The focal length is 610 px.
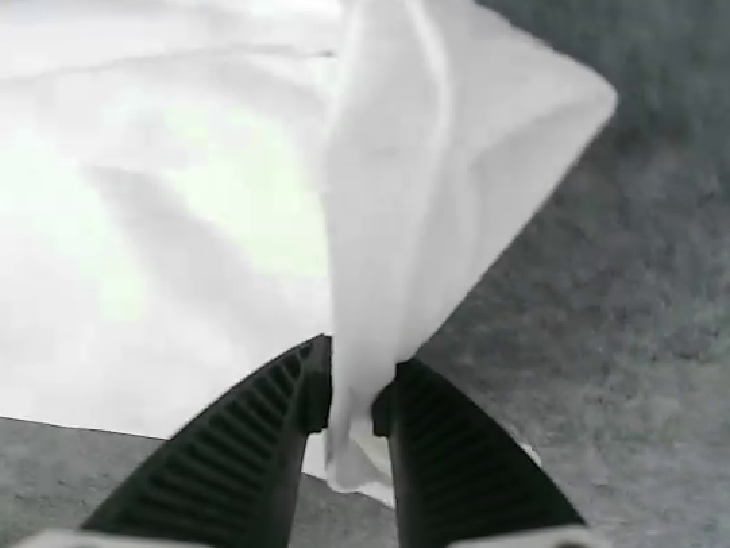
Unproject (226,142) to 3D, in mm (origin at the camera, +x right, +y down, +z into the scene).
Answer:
(-34, -32, 148)

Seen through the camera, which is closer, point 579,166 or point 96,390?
point 579,166

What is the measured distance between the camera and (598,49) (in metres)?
0.124

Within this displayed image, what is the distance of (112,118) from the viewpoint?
0.149 meters

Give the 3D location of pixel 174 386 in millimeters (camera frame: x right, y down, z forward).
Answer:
(-62, 37, 203)

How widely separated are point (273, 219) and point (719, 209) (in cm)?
10.8

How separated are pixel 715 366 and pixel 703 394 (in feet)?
0.037

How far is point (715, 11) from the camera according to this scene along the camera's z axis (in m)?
0.117

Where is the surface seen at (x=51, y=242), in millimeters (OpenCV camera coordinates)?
(-88, -9, 175)

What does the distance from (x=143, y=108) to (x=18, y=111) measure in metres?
0.034

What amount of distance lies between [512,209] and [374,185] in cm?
3.3

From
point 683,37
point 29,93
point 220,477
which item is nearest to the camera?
point 220,477

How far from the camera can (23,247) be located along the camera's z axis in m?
0.177

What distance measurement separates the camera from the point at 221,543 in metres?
0.080

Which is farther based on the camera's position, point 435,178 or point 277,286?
point 277,286

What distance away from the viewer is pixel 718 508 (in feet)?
0.681

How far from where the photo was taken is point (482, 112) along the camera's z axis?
0.429ft

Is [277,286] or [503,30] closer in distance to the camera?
[503,30]

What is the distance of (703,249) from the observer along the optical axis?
149mm

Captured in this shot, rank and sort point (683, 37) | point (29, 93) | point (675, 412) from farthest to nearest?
point (675, 412) → point (29, 93) → point (683, 37)

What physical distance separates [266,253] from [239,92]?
44 mm

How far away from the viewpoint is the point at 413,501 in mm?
90

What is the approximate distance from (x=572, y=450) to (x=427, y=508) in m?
0.128
